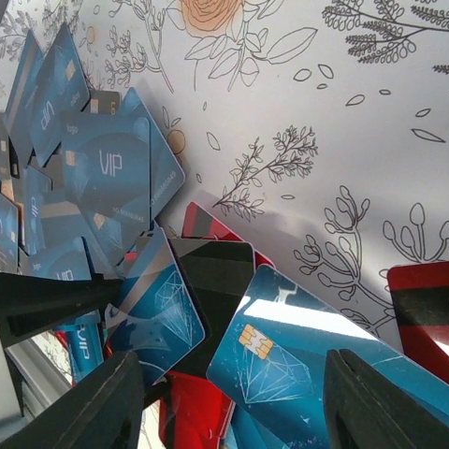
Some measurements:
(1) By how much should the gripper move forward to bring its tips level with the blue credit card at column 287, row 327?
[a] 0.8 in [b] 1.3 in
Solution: b
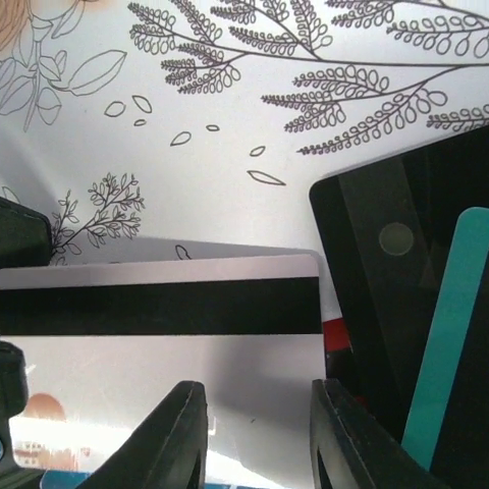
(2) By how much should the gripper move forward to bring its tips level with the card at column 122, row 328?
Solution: 0.6 in.
